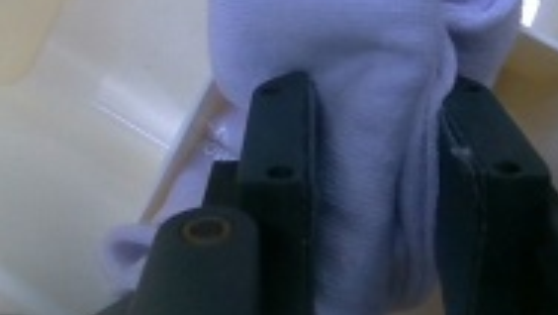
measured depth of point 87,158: 14.5cm
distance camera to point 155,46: 16.1cm
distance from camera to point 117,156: 15.6cm
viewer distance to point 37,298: 8.8cm
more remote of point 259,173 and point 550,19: point 550,19
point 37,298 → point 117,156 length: 7.1cm
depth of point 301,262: 7.5cm
